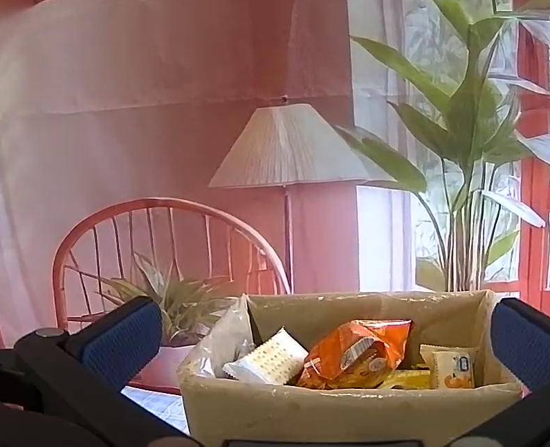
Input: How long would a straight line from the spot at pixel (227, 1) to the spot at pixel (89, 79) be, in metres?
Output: 0.244
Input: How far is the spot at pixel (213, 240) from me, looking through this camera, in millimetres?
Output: 810
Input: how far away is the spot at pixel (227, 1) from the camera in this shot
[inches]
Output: 28.3
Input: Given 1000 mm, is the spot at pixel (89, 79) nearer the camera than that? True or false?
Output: True.
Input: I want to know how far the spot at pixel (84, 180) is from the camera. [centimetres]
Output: 78.4
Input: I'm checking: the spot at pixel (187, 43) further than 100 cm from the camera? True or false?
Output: False.
